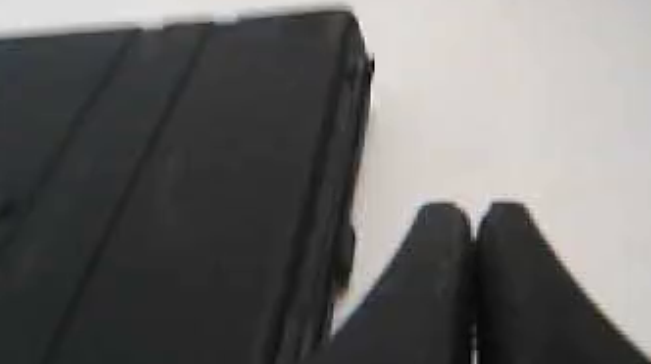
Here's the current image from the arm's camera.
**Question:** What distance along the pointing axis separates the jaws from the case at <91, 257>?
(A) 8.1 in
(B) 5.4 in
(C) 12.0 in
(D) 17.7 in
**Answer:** A

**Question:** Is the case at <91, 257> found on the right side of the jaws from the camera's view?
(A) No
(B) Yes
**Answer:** A

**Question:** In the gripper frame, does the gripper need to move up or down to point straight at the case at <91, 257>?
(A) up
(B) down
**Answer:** B

